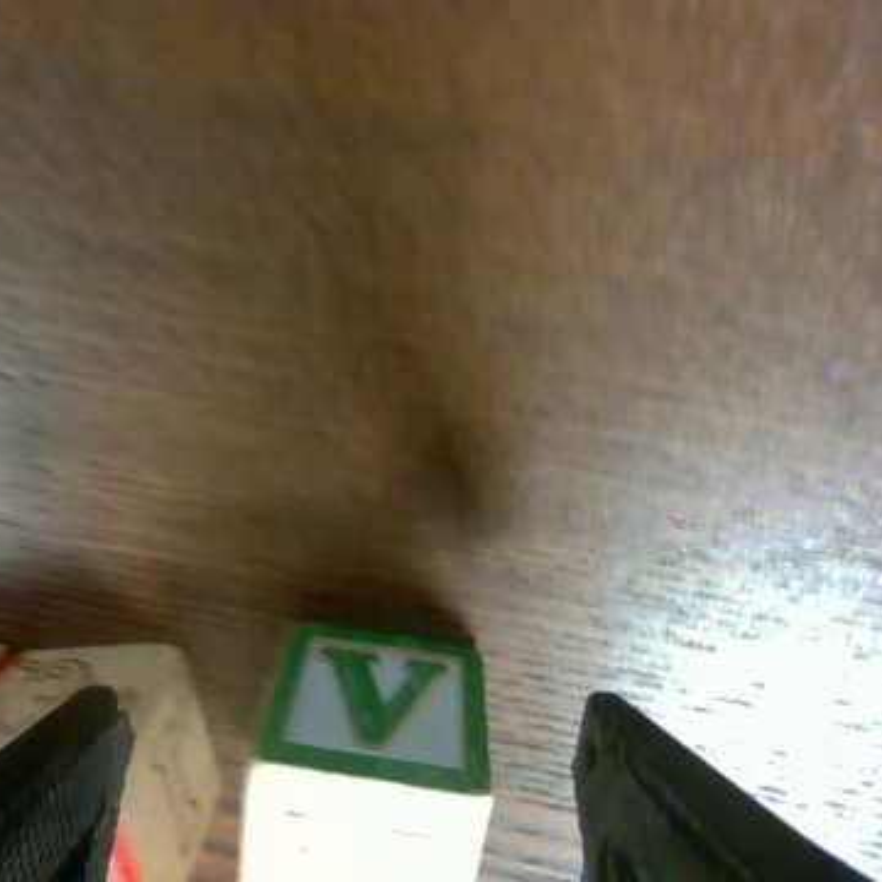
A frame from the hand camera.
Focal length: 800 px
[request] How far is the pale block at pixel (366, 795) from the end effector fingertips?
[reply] Around 0.9 centimetres
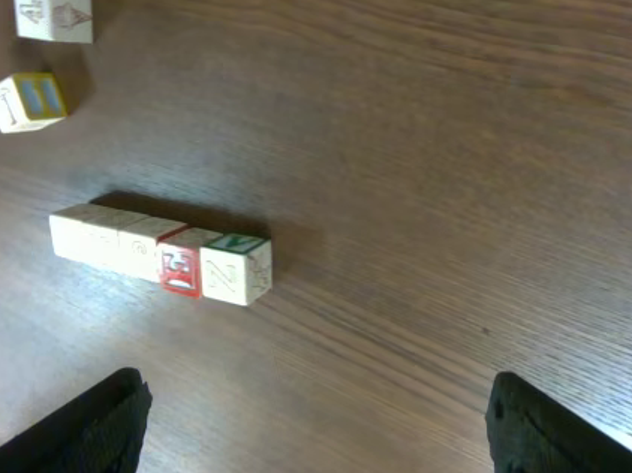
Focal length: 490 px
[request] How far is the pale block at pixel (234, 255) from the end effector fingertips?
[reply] Around 17.1 centimetres
